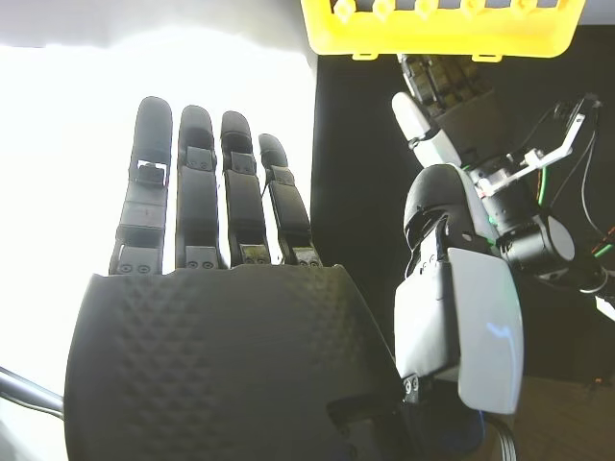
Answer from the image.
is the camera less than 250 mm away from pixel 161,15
no
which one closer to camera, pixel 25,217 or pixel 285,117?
pixel 25,217
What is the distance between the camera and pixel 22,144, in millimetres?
290 mm
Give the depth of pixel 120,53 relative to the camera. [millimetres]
329 mm
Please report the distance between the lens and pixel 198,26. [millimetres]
381 mm
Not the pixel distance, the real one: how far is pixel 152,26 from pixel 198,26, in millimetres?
61 mm
